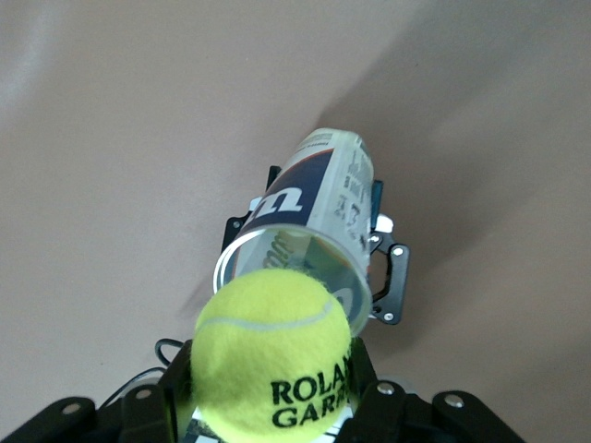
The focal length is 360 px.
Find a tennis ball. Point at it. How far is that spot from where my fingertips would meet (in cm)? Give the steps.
Where the fingertips would meet: pixel (274, 353), depth ≈ 16.4 cm
Tennis ball: pixel (270, 351), depth ≈ 11.6 cm
Ahead = object depth - fingertip depth = 11.6 - 16.4 = -4.8 cm
Right of the fingertips ≈ 0.2 cm
Down from the fingertips ≈ -1.8 cm
Straight-line distance = sqrt(ahead^2 + right^2 + down^2) = sqrt((-4.8)^2 + 0.2^2 + (-1.8)^2) = 5.1 cm
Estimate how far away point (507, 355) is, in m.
0.433
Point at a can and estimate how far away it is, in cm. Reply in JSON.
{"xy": [307, 226], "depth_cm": 15.9}
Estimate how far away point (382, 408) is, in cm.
10.2
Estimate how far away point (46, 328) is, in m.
0.531
